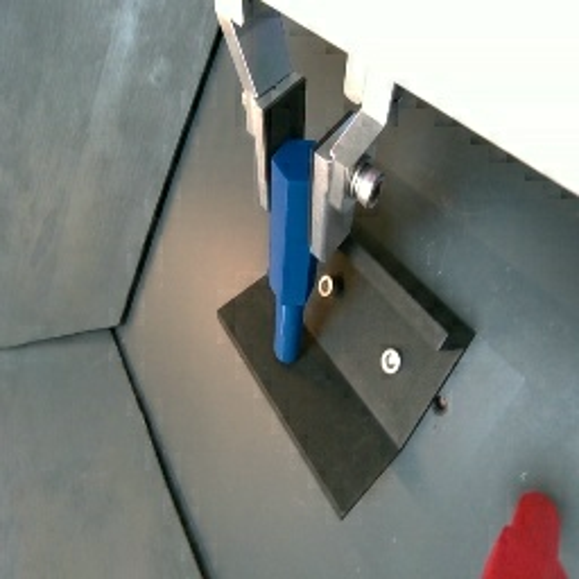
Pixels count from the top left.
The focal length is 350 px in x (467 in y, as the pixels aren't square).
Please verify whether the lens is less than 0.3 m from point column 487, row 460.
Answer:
Yes
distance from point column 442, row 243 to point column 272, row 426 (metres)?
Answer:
0.141
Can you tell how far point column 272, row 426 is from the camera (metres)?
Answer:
0.245
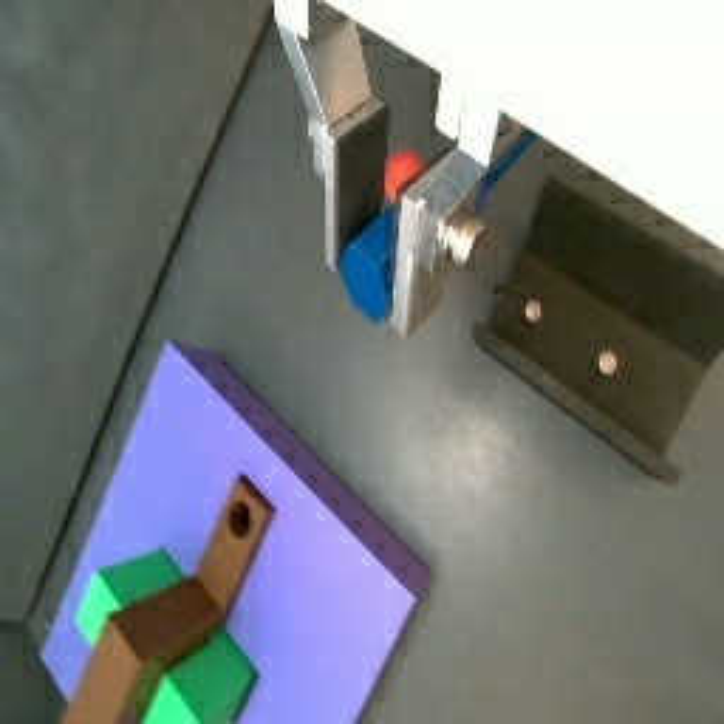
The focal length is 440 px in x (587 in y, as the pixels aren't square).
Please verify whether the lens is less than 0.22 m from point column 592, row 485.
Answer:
No
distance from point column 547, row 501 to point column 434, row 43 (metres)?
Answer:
0.264
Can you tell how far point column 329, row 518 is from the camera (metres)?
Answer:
0.285
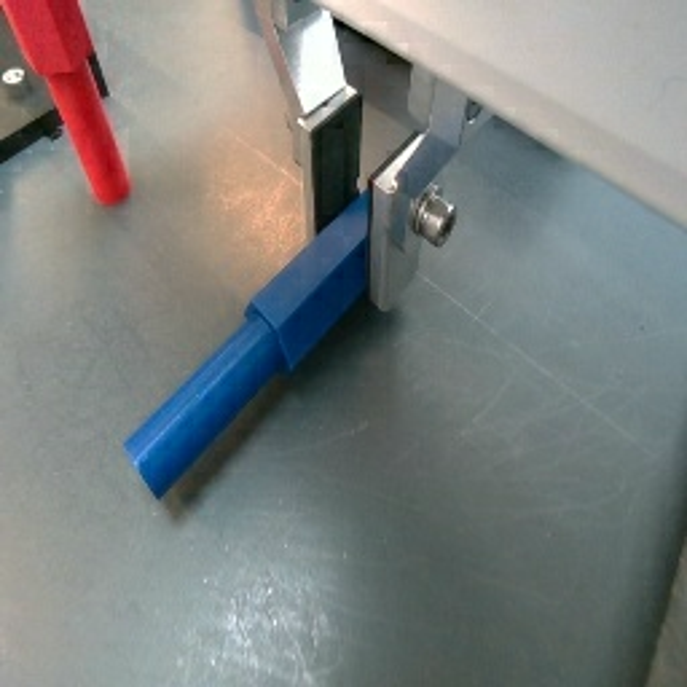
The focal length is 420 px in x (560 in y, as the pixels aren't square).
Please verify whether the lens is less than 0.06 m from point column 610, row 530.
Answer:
No
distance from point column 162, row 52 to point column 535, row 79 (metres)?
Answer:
0.232
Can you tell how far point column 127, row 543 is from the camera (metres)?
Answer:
0.117
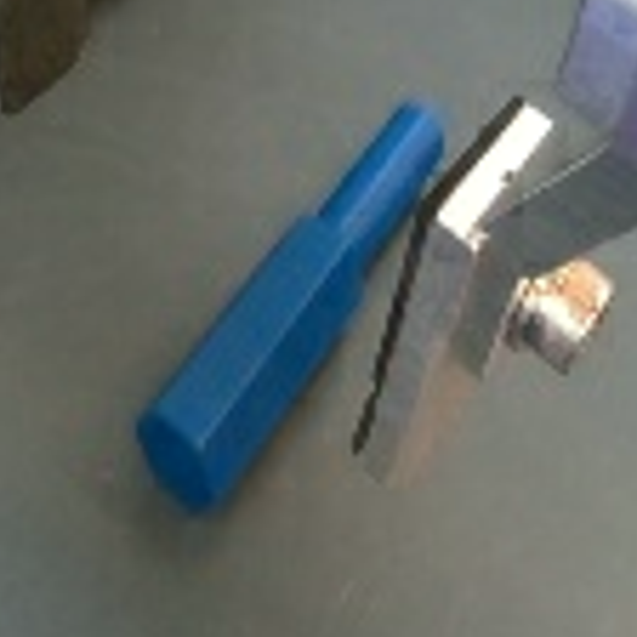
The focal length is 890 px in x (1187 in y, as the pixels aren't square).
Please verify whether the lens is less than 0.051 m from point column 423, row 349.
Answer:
No
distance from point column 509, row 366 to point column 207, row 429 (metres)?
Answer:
0.080
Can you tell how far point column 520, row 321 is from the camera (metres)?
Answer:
0.123
